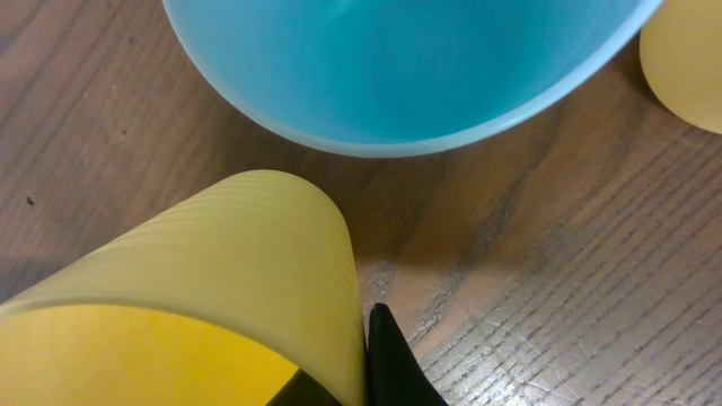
At which pixel can you see a pale cup, and how far away, in centimetres? Format: JSON
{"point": [689, 51], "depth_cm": 10.3}

teal cup visible? Format: JSON
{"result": true}

hey which is further back, the point at column 105, row 96 or the point at column 641, row 181
Format: JSON
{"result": "point at column 105, row 96"}

